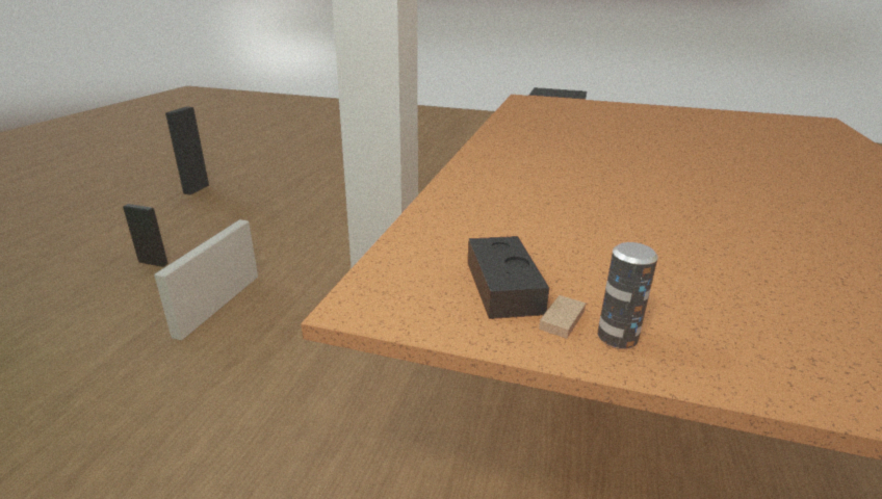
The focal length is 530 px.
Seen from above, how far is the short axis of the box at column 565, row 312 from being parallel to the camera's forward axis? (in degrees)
59

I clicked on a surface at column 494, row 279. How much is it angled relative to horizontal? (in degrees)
0

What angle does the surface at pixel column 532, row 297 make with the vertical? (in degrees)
0

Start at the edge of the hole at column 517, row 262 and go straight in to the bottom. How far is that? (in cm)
0.6

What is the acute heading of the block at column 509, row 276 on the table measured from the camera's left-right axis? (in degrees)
82

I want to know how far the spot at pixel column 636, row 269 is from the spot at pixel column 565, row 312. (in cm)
13.5

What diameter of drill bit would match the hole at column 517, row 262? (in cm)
3.7

